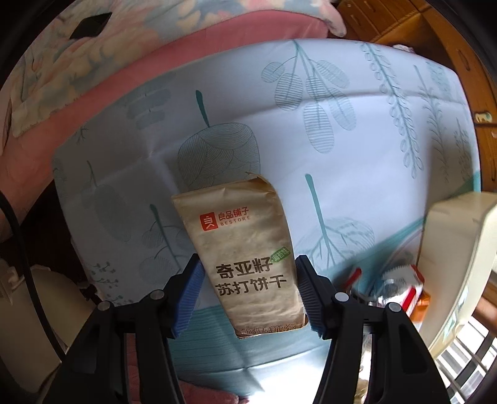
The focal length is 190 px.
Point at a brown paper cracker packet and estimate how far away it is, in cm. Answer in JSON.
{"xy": [248, 254], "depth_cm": 9.8}
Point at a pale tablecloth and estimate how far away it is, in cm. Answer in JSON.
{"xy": [357, 162], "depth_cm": 12.9}
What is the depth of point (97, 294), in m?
0.141
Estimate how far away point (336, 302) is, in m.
0.068
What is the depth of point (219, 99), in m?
0.117
